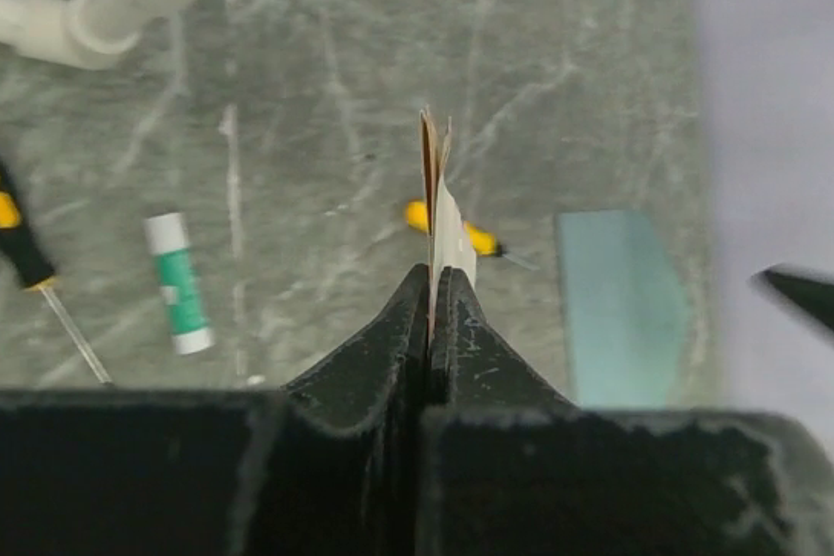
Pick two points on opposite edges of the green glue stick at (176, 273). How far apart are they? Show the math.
Real size ≈ 8.1 cm
Opposite edges: (161, 214), (196, 351)
Size in the image = √((196 - 161)² + (351 - 214)²) = 141 px
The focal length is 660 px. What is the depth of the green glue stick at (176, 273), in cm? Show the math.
Depth = focal length · real size / size in the image = 660 · 8.1 / 141 = 37.9 cm
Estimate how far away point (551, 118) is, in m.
0.64
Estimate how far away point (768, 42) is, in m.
0.83
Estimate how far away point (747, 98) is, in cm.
84.5
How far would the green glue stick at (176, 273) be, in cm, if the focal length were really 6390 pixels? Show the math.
Depth = focal length · real size / size in the image = 6390 · 8.1 / 141 = 367.1 cm
